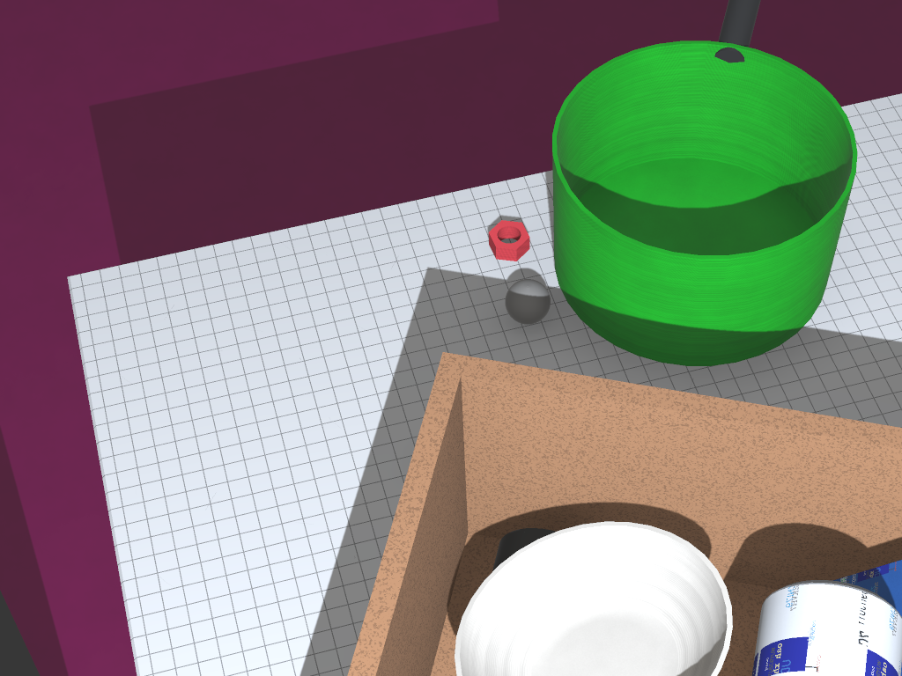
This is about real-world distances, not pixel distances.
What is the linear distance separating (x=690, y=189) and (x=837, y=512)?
1.163 feet

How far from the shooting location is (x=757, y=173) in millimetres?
1289

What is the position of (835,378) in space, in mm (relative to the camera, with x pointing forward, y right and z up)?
(1178, 258, -27)

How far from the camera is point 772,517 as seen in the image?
3.336ft

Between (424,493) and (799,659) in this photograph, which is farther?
(424,493)

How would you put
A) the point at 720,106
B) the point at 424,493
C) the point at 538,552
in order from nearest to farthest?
the point at 424,493, the point at 538,552, the point at 720,106

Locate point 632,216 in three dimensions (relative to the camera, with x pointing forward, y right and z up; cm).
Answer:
(126.8, 13.1, 8.8)

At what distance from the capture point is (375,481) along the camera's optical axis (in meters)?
1.139

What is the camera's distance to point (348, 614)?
1079 millimetres

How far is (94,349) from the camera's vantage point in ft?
3.980

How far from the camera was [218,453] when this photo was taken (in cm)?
115.6

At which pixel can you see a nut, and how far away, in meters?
(509, 232), 1.259 meters

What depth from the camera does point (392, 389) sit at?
1.184m

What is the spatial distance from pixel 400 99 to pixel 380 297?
1470mm

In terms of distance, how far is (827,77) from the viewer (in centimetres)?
266.7

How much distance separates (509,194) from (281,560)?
34.3 centimetres

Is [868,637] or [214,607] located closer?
[868,637]

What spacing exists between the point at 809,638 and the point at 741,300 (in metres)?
0.308
